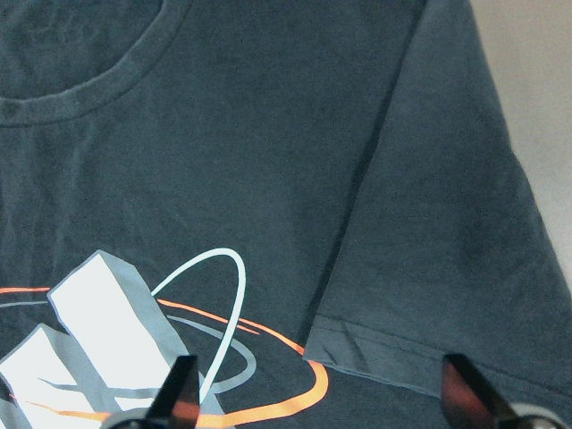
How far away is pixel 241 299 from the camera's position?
0.744 ft

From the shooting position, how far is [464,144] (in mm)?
223

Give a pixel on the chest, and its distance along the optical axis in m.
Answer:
(259, 170), 0.233 m

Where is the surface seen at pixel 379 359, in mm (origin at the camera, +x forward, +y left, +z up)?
(215, -48, -76)

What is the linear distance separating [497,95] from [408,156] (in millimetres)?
65

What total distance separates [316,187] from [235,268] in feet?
0.209

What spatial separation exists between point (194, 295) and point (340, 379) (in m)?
0.091

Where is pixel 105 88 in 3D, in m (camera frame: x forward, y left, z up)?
(0.237, 0.105, 0.071)

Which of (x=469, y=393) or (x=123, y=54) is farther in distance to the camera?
(x=123, y=54)

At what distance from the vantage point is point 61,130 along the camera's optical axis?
0.785 feet

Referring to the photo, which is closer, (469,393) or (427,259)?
(469,393)

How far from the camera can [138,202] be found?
237 millimetres

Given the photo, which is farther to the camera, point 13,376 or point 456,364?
point 13,376

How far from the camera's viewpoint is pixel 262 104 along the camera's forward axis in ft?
0.768

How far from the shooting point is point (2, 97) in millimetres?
242

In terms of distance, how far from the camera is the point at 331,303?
219mm

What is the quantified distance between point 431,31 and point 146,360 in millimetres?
240

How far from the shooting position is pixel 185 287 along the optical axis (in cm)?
22.9
